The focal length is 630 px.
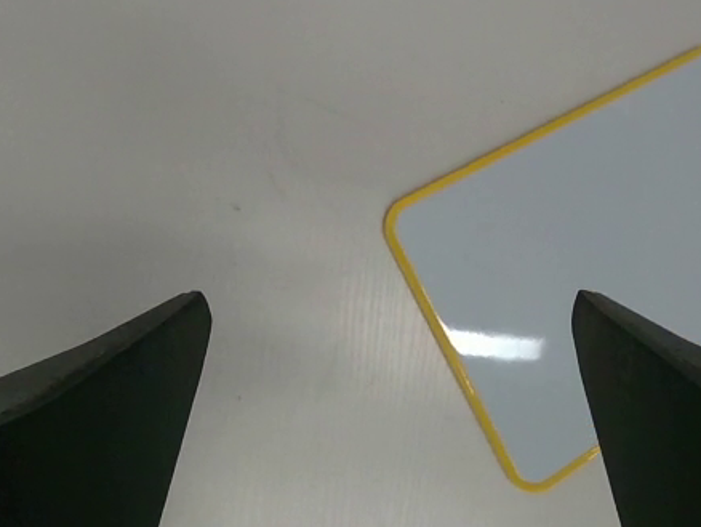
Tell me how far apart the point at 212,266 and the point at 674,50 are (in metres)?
0.368

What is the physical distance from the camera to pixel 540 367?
41.2 centimetres

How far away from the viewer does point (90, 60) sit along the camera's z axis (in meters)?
0.377

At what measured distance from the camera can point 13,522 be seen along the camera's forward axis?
80 millimetres

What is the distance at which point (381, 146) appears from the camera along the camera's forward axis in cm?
40.2

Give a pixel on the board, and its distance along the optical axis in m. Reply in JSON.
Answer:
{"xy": [610, 255], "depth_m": 0.424}

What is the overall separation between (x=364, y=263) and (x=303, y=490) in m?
0.142

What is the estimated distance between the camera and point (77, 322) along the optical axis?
0.370 metres

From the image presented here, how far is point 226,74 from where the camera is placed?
1.275 ft

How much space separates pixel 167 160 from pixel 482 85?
211 mm

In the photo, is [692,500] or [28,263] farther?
[28,263]

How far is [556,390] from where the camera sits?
1.356 feet

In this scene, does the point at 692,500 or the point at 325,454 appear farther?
the point at 325,454

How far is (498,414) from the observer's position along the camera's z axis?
1.334 feet

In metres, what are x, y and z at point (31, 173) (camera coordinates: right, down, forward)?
(-0.183, -0.052, 0.370)

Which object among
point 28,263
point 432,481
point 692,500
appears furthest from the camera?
point 432,481

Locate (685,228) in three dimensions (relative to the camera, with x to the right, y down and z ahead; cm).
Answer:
(24.3, -2.5, 43.6)

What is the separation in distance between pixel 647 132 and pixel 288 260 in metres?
0.273
